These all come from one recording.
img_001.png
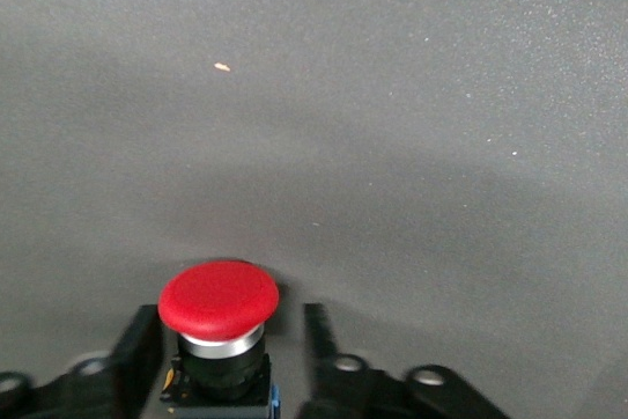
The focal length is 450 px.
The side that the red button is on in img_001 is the left.
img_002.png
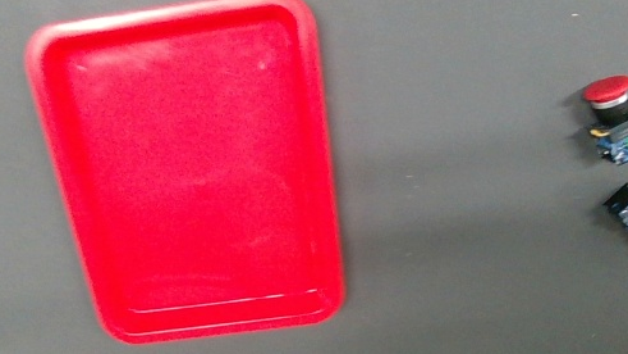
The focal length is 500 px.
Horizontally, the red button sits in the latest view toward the right.
